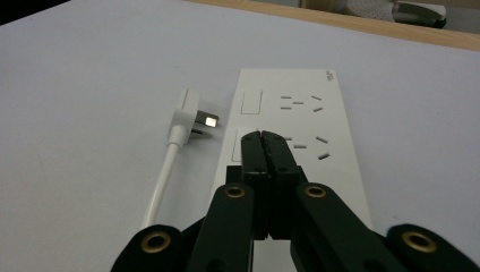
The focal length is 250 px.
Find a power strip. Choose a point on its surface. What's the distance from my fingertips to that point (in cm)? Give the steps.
Where the fingertips would meet: pixel (259, 150), depth ~ 11.2 cm
Power strip: pixel (286, 104), depth ~ 18.6 cm
Ahead = object depth - fingertip depth = 18.6 - 11.2 = 7.4 cm
Right of the fingertips ~ 2.7 cm
Down from the fingertips ~ -3.0 cm
Total distance = sqrt(ahead**2 + right**2 + down**2) = sqrt(7.4**2 + 2.7**2 + (-3.0)**2) = 8.4 cm
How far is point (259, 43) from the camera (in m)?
0.307
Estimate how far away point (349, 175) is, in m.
0.141
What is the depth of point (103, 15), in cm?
41.7
